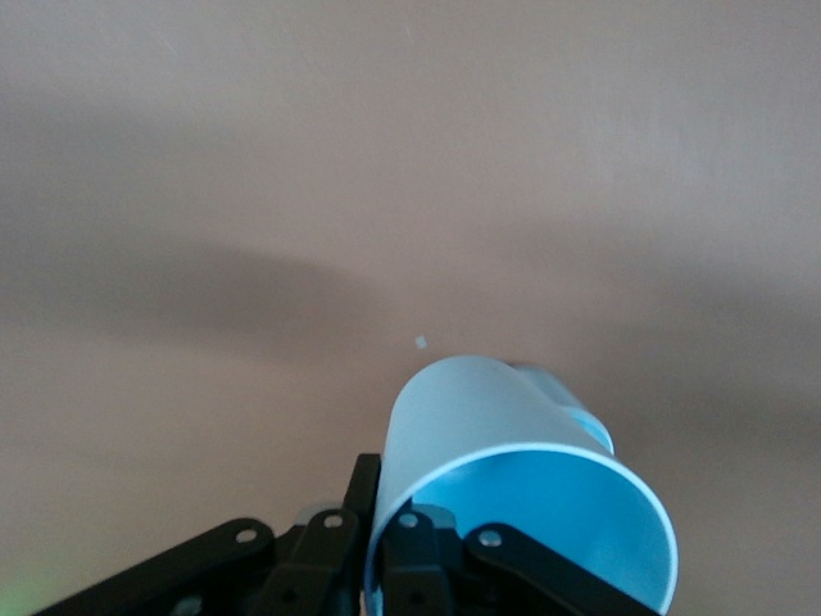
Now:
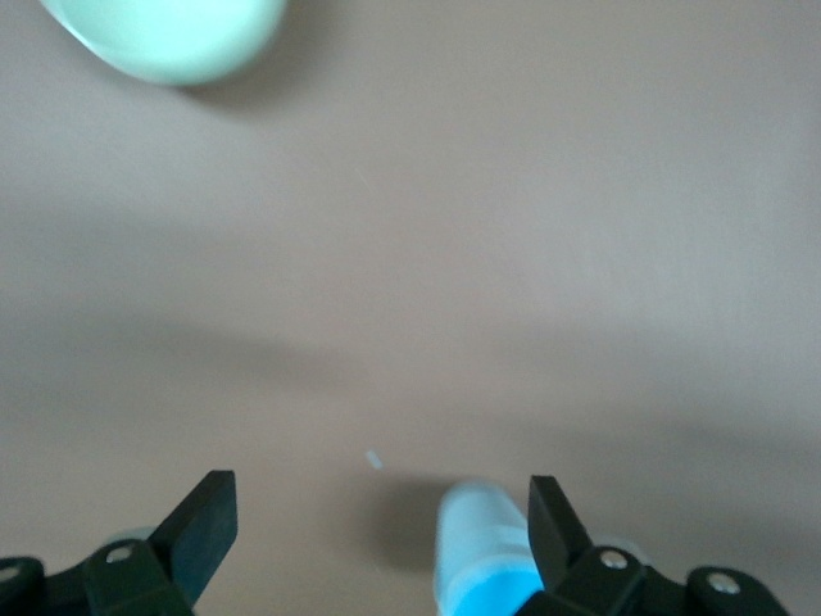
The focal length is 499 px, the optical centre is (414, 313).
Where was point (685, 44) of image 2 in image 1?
out of view
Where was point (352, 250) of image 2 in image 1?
[405, 136]
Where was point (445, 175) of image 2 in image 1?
[508, 48]
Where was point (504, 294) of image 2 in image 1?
[566, 183]
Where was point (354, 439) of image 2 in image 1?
[407, 334]
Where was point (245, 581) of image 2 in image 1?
[304, 467]
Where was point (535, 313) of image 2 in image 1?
[597, 204]
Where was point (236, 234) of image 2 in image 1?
[281, 119]
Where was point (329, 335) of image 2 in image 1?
[381, 229]
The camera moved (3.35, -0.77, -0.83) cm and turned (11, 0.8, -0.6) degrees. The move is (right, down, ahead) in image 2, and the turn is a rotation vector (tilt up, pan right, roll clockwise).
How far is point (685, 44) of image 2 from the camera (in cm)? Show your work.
Match in image 1: out of view, so can't triangulate
Depth: about 32.9 cm
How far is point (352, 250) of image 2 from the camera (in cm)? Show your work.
Match in image 1: (405, 136)
Lens distortion: small
Corrected for the turn = (405, 136) rotated by (-11, -0.8, 0.6) degrees = (400, 238)
Shift in x = 400 - 352 = 48 px
Pixels from centre = 400 - 414 = -14 px
Depth = (focal length * move right - pixels from centre * move ahead) / shift = (499 * 3.35 - (-14) * (-0.83)) / 48 = (1671.65 - 11.62) / 48 = 1660.03 / 48 = 34.6 cm
